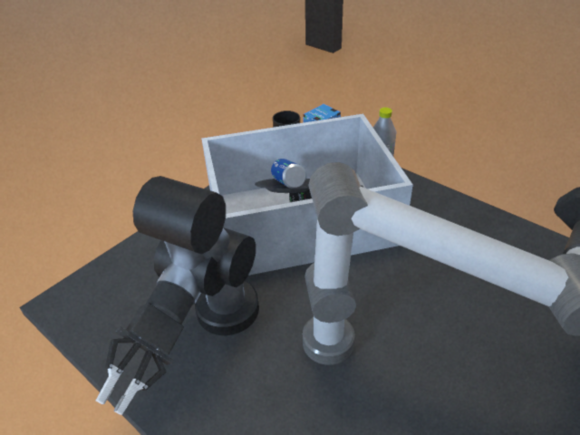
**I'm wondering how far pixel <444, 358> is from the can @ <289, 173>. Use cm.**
47 cm

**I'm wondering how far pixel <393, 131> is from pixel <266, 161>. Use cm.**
32 cm

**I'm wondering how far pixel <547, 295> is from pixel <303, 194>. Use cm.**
60 cm

